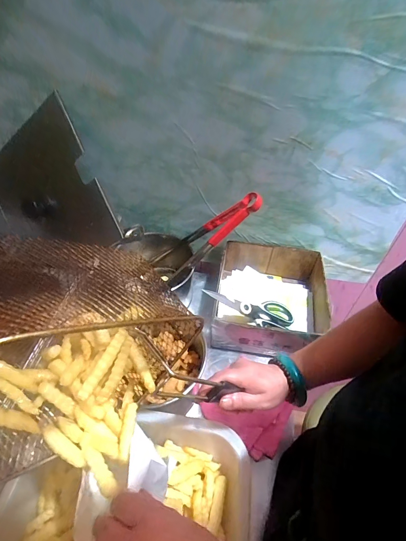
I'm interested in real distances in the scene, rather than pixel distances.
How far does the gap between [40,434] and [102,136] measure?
1.584 ft

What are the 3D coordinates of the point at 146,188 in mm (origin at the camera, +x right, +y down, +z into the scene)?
(-116, -169, 626)

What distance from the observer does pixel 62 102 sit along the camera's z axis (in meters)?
0.51

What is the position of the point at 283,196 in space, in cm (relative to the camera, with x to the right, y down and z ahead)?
(15.4, -14.2, 58.3)

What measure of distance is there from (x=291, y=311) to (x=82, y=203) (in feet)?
1.58

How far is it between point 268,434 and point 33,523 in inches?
13.44

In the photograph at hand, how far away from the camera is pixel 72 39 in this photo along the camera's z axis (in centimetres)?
45.6

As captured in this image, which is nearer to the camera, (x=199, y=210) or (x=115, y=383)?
(x=115, y=383)

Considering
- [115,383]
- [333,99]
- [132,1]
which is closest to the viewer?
[115,383]

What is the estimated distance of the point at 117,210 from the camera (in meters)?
0.68

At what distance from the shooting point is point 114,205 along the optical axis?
67.3 centimetres

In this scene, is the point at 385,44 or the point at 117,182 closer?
the point at 385,44

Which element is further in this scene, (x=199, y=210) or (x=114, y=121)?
(x=199, y=210)

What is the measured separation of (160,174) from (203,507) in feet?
1.77

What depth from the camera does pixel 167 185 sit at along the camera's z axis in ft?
2.01

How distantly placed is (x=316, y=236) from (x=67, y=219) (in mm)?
515

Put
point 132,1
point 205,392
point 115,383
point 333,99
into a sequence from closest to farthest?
point 115,383, point 205,392, point 132,1, point 333,99

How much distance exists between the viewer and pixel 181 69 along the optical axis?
467mm

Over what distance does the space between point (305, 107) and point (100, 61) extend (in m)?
0.32

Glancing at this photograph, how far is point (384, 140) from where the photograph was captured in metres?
0.47

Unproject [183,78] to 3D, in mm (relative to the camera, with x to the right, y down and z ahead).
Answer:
(-31, -300, 478)

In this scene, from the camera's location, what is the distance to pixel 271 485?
0.45 m

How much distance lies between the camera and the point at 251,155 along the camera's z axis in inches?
21.43
